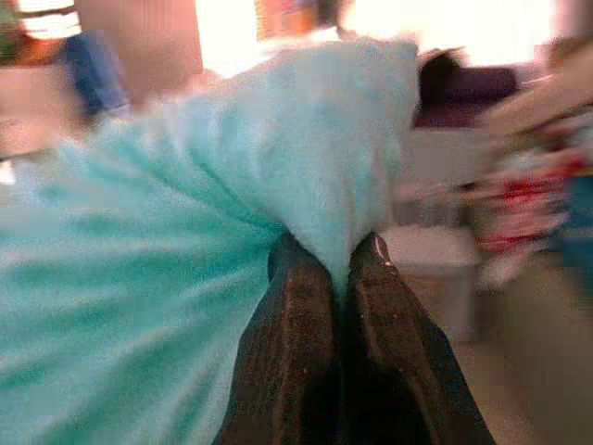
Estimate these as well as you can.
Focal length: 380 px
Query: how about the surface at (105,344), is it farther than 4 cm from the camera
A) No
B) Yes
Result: B)
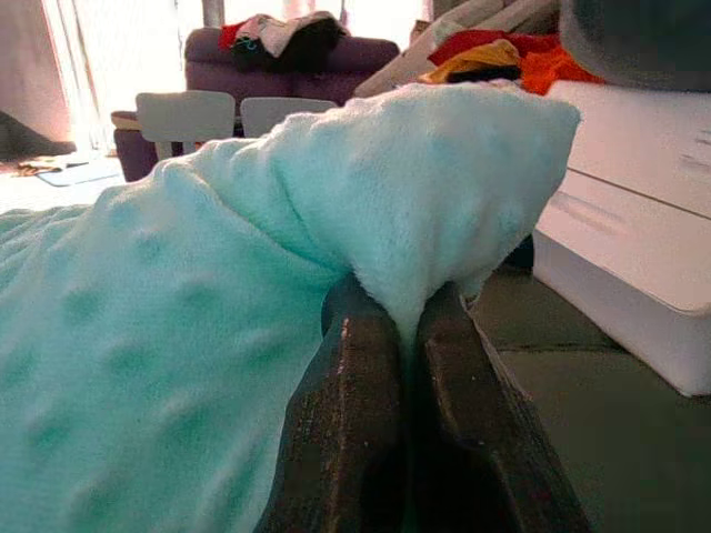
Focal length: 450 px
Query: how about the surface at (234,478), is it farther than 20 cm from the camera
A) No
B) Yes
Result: A)
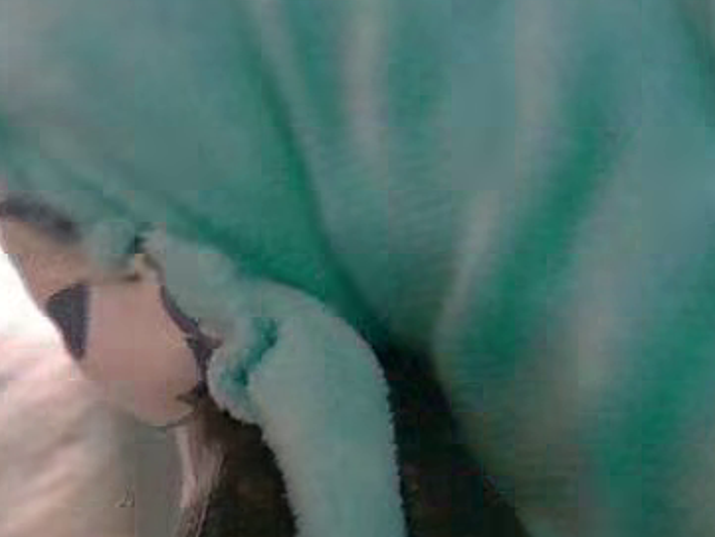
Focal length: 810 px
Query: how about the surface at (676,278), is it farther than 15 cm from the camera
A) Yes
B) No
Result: B)
